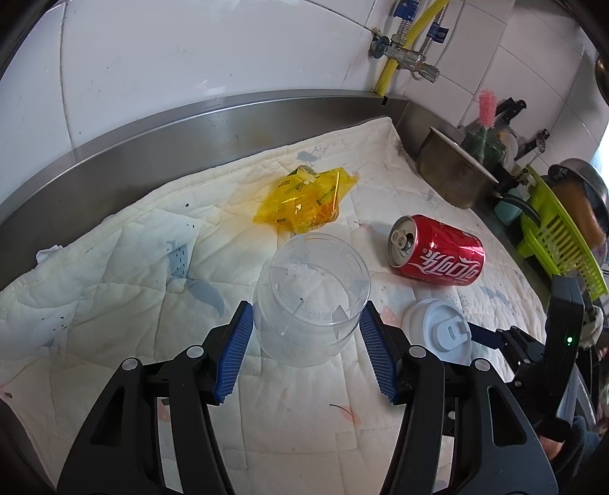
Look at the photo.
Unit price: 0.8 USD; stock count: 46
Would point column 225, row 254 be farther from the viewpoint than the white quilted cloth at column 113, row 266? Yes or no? yes
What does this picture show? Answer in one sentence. It shows a gripper reaching toward a clear plastic cup on a quilted cloth, with a few other household items around it.
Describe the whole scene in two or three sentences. A white quilted cloth covers a surface with a metal edge, in front of a white tiled wall. On it are a clear plastic cup, a crumpled yellow wrapper, a red drink can lying on its side and a white lidded item. Two black gripper fingers with blue pads reach in from the bottom, and a pot and a green basket are on the right.
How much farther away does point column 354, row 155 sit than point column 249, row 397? 221 mm
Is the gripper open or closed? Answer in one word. Open
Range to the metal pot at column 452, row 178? 363 mm
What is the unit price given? The unit price is 0.8 USD.
